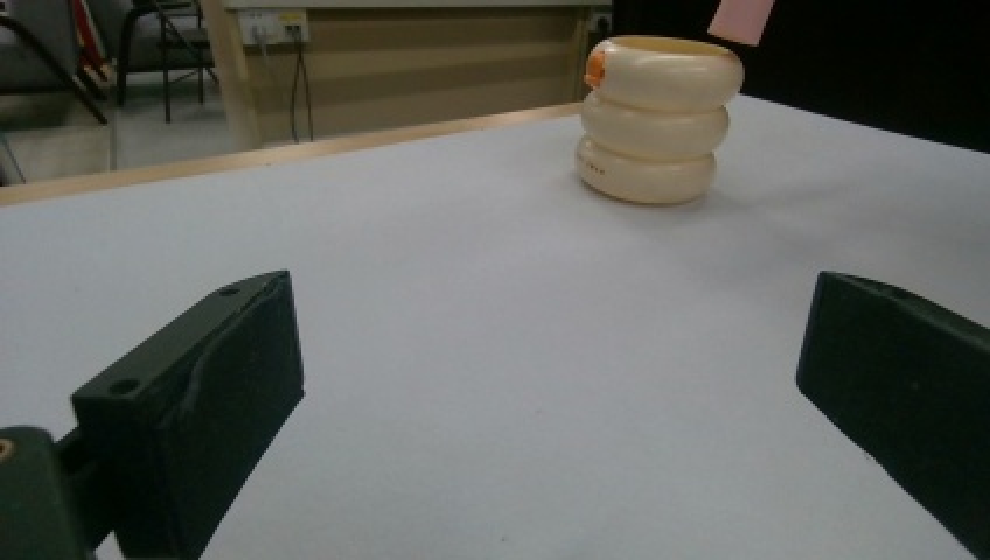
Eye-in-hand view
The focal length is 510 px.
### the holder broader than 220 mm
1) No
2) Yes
1)

